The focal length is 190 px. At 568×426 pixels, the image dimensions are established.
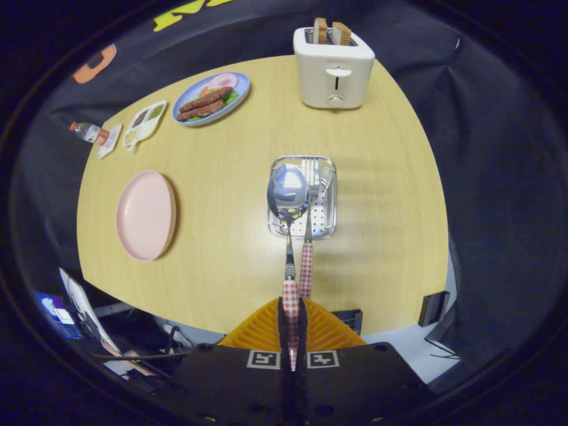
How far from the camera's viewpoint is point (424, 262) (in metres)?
0.246

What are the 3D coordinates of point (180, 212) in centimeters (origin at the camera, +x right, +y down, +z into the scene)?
(-20.2, -0.3, 33.4)

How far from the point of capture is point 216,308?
0.294 metres

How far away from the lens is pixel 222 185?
1.076 feet

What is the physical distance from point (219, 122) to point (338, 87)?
0.833 feet

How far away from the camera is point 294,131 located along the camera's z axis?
1.052ft

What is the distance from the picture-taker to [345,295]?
0.855 feet

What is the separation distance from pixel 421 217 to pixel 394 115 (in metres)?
0.247

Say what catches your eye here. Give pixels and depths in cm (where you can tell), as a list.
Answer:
- red-and-white checked handle [291, 295]: 12.4 cm
- light wooden table [387, 177]: 28.1 cm
- round pink plate [145, 216]: 33.9 cm
- white two-slot toaster [333, 68]
- small divided sauce tray [144, 123]
- matching checked-handle fork [307, 236]

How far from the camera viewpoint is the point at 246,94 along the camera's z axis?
0.337 metres

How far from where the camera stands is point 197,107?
0.332 meters

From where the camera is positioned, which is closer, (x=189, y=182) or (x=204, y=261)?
(x=204, y=261)

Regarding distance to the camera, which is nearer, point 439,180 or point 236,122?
point 439,180

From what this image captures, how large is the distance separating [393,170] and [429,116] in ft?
2.251

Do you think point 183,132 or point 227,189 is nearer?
point 227,189

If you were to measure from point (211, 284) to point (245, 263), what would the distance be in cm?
8.5

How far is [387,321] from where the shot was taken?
23.8 cm

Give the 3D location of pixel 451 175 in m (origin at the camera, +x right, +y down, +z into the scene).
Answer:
(0.794, -0.216, 0.628)
